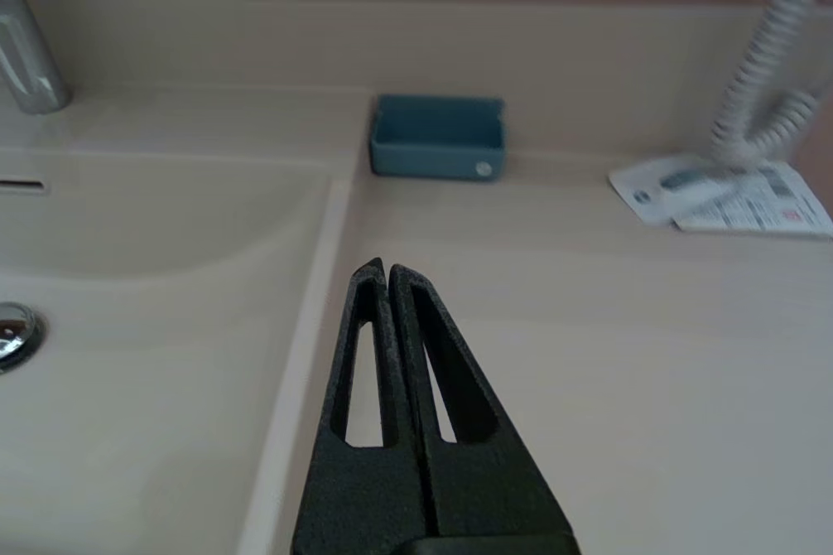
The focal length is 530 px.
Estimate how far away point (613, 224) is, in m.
0.444
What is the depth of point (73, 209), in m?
0.470
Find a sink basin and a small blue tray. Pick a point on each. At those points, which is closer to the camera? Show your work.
Sink basin: at (55, 475), depth ≈ 36.6 cm
Small blue tray: at (437, 139), depth ≈ 49.6 cm
Compare the depths: 36.6 < 49.6
Closer: sink basin
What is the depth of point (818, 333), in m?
0.364
